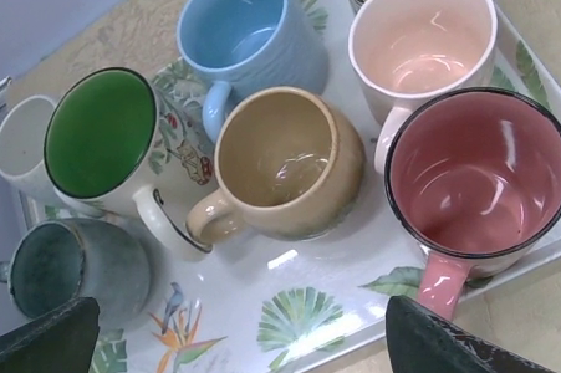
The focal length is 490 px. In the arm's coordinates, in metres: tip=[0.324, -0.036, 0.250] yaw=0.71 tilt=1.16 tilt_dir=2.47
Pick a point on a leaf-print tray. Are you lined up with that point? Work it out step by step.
Leaf-print tray: pixel (268, 308)
Spot straight below the gripper: (378, 344)
Error right in the image ≈ -0.083 m
Error up in the image ≈ 0.029 m
Image right, in the arm's axes = (cos(yaw), sin(yaw)) = (cos(0.71), sin(0.71)) = (0.758, 0.652)
Image up, in the arm's axes = (-sin(yaw), cos(yaw)) = (-0.652, 0.758)
Move = error right × image right + error up × image up = -0.083 × (0.758, 0.652) + 0.029 × (-0.652, 0.758) = (-0.082, -0.032) m
New position = tip + move = (0.324, -0.036) + (-0.082, -0.032) = (0.242, -0.068) m
Distance to move = √((-0.082)² + (-0.032)²) = 0.088 m
Lined up (within 0.02 m)? 0.088 ≥ 0.02, so no
